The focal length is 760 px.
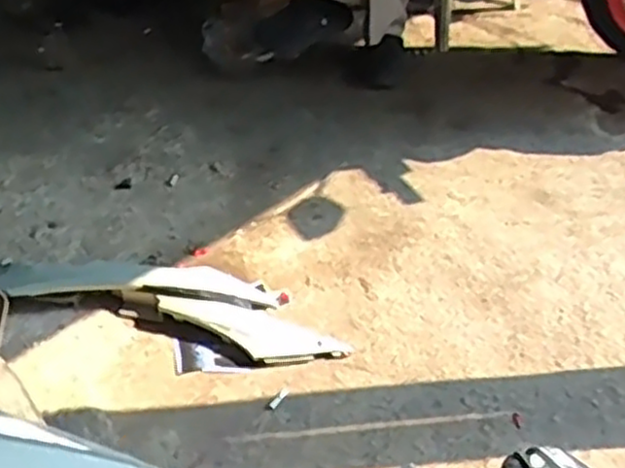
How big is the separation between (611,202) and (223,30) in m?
1.10

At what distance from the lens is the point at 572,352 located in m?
1.25

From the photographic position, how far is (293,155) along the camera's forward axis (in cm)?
170.7

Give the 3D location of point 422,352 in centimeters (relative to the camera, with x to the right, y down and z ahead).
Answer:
(18.2, 19.8, 125.9)

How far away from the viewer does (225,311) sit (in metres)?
1.31

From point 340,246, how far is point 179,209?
1.180 ft

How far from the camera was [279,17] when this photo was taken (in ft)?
6.43

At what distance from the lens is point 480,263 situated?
1422 mm

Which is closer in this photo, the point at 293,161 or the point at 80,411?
the point at 80,411

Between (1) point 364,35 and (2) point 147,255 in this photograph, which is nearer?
(2) point 147,255

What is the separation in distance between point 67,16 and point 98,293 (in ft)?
4.01

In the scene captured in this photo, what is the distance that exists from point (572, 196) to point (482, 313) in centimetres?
45.9

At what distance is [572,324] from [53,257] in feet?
3.17

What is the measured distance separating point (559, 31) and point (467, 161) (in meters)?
0.83

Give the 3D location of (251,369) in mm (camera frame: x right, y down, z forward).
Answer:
(-99, 220, 1248)

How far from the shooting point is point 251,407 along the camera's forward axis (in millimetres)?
1190

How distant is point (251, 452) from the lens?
113.3 cm

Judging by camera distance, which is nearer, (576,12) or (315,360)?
(315,360)

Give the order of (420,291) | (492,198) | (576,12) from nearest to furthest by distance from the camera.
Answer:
(420,291) → (492,198) → (576,12)

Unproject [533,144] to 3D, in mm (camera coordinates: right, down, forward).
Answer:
(568, -232, 1940)

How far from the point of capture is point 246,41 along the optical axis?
6.661 ft

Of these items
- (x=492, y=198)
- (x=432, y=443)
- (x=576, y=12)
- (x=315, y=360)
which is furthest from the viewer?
(x=576, y=12)

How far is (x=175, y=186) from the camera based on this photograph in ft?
5.41
